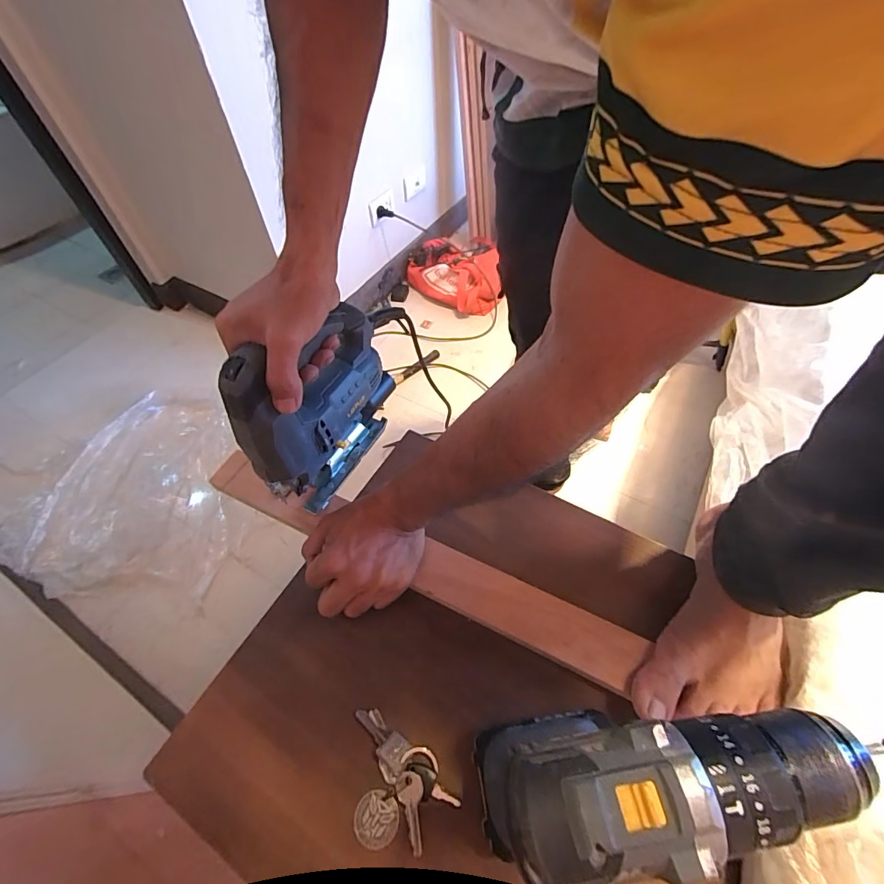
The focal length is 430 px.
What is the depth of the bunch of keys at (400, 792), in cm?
34.1
